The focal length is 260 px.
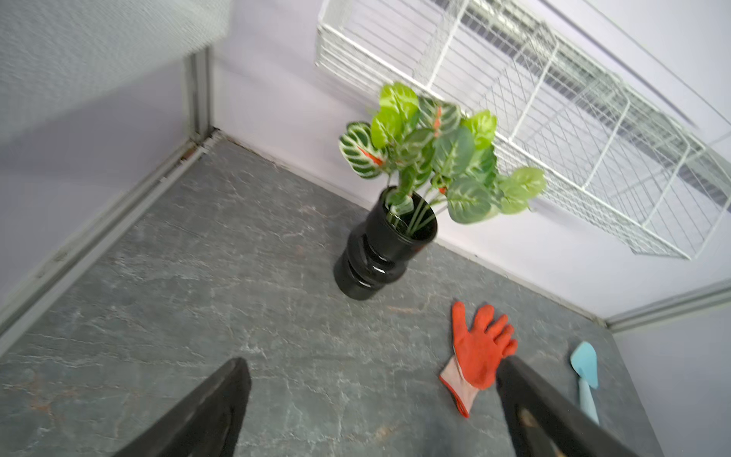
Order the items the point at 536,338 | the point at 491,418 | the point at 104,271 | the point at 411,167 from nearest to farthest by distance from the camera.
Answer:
the point at 411,167, the point at 104,271, the point at 491,418, the point at 536,338

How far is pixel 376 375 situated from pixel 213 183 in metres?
0.398

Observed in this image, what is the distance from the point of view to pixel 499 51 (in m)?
0.361

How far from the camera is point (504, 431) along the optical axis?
17.05 inches

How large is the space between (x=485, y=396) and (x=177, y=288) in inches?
20.10

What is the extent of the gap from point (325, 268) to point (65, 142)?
344 mm

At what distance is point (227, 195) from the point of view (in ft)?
1.470

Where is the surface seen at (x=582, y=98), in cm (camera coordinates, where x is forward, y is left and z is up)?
(36.8, -31.4, 17.6)

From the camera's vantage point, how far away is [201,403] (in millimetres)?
71

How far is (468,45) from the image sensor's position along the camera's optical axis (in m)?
0.366

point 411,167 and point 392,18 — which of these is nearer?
point 411,167

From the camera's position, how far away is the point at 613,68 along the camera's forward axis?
33.8 centimetres

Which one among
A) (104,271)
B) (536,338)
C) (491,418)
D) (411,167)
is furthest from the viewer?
(536,338)

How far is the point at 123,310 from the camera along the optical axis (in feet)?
1.019

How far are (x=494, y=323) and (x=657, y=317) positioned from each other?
20.09 inches

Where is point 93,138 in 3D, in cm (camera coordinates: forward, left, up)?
(31.1, 32.5, 10.1)

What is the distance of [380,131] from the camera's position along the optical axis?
255 millimetres

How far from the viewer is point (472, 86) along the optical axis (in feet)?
1.302

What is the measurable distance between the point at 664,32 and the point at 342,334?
1.845 ft

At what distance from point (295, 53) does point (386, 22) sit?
0.152 meters

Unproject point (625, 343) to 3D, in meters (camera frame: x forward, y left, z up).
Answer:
(0.707, -0.716, -0.297)

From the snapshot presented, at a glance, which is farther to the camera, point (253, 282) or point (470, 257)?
point (470, 257)

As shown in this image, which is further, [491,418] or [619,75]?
[491,418]
